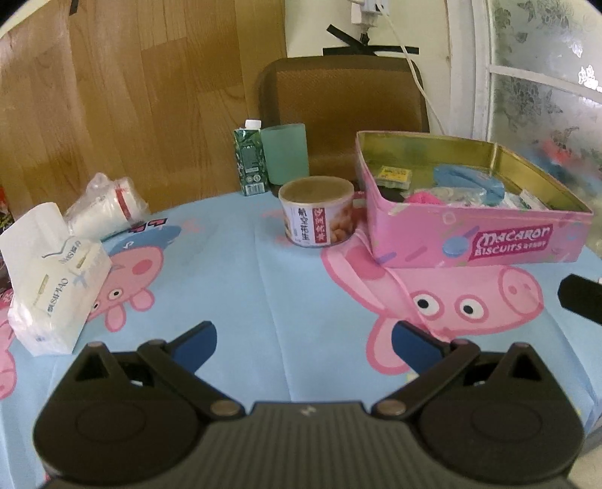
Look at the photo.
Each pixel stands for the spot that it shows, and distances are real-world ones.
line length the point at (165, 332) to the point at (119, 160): 39.6 centimetres.
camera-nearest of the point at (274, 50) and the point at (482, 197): The point at (482, 197).
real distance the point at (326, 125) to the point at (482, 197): 31.8 centimetres.
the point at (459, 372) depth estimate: 7.0 centimetres.
